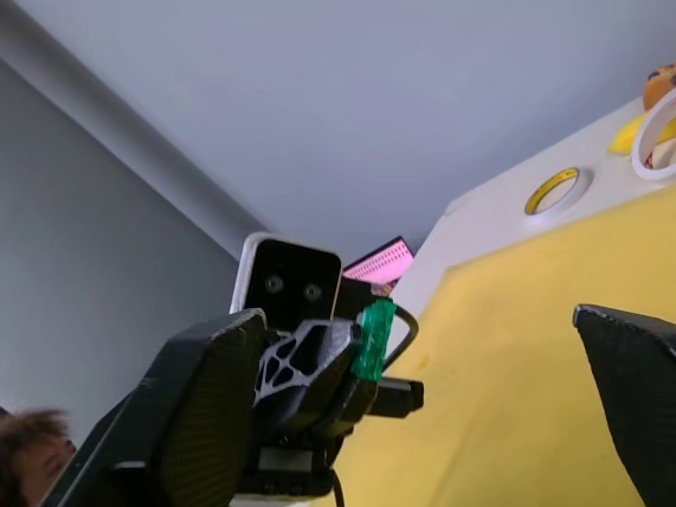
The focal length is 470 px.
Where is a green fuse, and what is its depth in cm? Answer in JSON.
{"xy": [377, 319], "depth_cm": 11.4}
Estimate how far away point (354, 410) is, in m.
0.130
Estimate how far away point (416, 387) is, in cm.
19.6
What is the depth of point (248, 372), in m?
0.090
